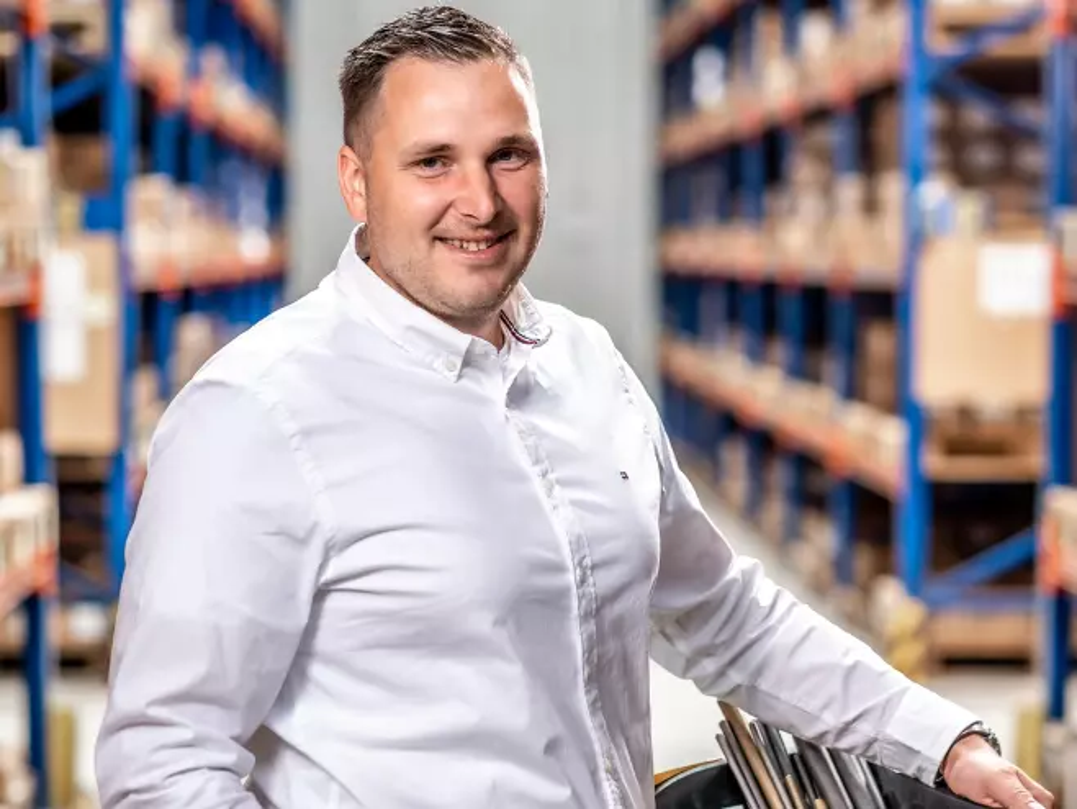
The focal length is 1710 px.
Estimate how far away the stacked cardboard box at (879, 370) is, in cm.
682.4
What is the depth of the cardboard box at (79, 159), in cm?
654.7
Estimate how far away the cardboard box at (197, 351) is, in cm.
803.1
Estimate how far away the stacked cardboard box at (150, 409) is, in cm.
651.4
